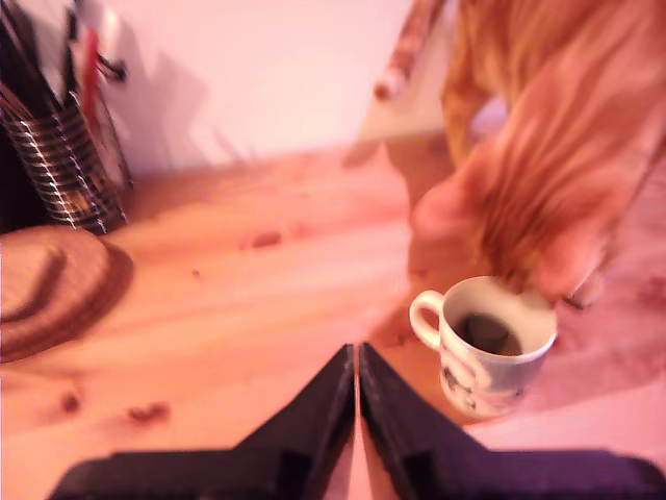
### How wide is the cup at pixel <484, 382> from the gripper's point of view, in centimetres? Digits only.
9.3

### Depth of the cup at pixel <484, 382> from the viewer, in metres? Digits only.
0.347

